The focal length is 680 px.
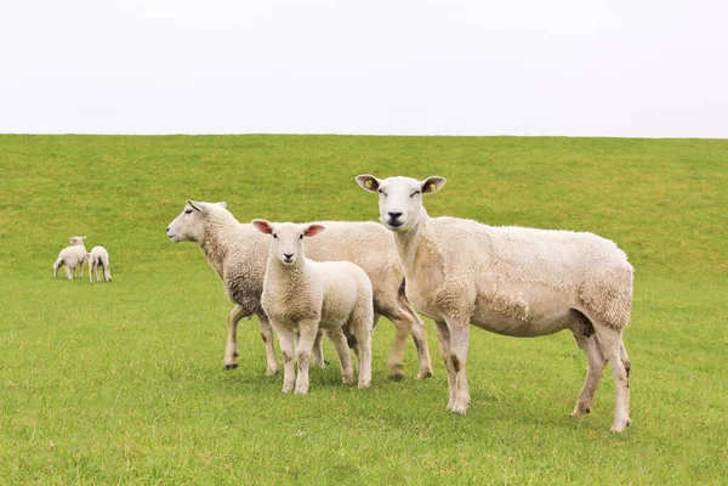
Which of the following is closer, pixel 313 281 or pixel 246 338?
pixel 313 281

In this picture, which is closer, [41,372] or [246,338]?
[41,372]

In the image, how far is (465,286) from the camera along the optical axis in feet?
25.1

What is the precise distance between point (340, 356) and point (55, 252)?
1005 inches

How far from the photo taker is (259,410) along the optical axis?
720 cm

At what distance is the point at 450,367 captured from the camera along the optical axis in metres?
7.82

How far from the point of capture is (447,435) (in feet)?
22.0

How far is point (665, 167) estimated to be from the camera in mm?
44719

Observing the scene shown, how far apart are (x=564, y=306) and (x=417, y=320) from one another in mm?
2987

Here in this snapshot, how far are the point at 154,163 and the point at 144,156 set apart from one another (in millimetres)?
2006

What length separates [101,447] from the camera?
5.41 meters

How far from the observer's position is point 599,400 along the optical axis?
9273 millimetres

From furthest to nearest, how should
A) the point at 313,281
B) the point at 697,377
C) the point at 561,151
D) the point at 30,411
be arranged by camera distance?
the point at 561,151 → the point at 697,377 → the point at 313,281 → the point at 30,411

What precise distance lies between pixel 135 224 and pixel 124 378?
2717 centimetres

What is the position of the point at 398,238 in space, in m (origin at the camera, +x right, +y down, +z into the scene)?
(0.40, -0.05, 7.92)

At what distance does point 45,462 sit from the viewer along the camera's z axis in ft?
16.8

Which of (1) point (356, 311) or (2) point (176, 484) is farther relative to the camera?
(1) point (356, 311)

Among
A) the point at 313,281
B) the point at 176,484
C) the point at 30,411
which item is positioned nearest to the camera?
the point at 176,484

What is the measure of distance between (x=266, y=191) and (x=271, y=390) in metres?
31.3

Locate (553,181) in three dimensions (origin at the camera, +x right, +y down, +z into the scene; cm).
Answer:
(1170, -378, 4209)

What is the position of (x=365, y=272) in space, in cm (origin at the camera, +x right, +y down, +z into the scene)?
(3, 44, 1003)

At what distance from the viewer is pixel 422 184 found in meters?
7.70

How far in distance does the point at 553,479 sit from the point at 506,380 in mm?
4805
